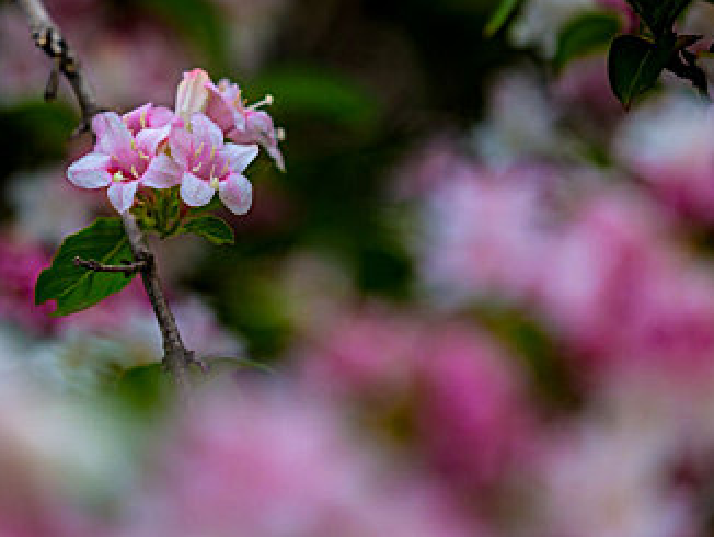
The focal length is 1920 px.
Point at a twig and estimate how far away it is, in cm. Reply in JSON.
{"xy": [90, 110], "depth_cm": 64.7}
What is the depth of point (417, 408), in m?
0.435
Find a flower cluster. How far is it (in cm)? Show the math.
Pixel: (180, 147)
Endpoints: (66, 172), (279, 130)
Span in pixels = √((279 - 66)² + (172 - 130)²) = 217 px
Physical span ≈ 6.8 cm
Distance = focal length × physical span / span in pixels = 1920 × 6.8 / 217 = 60.2 cm
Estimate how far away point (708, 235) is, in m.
0.530
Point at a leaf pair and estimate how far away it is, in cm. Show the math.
Pixel: (104, 253)
Endpoints: (38, 288), (220, 218)
Span in pixels = √((220 - 38)² + (288 - 218)²) = 195 px
Physical span ≈ 6.2 cm
Distance = focal length × physical span / span in pixels = 1920 × 6.2 / 195 = 61.0 cm
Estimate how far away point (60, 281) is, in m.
0.611
